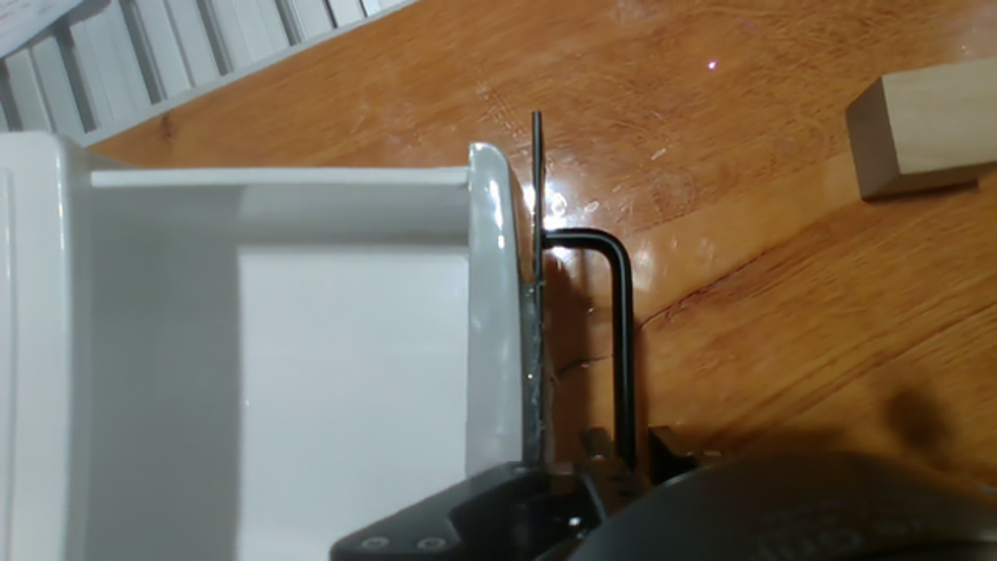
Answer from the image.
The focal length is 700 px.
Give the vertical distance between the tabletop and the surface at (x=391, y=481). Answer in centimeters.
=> Approximately 10.9 centimetres.
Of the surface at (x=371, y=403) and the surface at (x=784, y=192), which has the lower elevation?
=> The surface at (x=784, y=192).
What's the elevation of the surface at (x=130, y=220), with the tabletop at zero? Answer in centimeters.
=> Approximately 17.1 centimetres.
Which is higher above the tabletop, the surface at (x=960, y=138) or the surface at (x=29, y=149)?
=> The surface at (x=29, y=149).
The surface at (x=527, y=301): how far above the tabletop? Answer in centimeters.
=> Approximately 17.8 centimetres.
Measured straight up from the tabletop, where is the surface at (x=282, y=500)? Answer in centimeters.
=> Approximately 10.8 centimetres.
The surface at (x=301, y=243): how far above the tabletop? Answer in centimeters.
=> Approximately 11.1 centimetres.
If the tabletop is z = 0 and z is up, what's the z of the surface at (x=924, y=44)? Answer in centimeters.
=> Approximately 0.0 centimetres.
